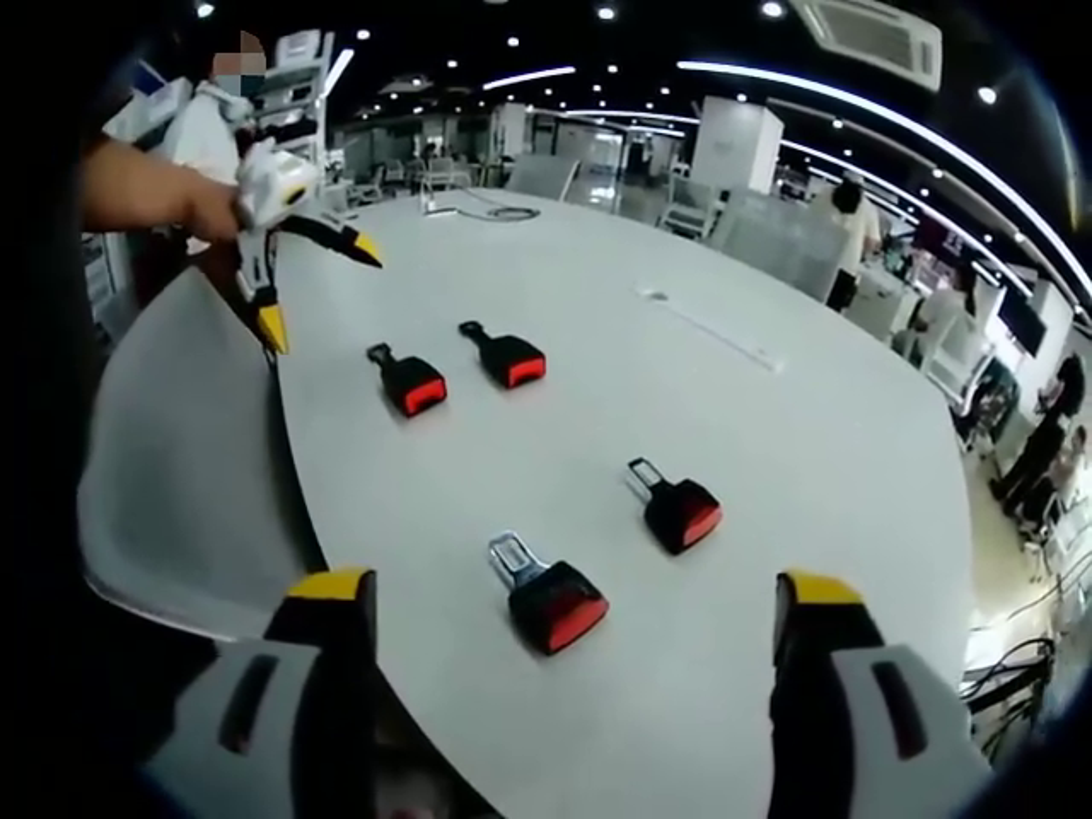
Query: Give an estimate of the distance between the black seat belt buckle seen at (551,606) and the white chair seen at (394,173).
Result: 231.1 inches
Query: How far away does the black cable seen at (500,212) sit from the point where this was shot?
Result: 42.5 inches
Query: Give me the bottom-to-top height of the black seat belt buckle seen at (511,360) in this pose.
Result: 1.2 inches
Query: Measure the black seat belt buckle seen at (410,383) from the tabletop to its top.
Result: 1.2 inches
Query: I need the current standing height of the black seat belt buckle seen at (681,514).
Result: 1.2 inches
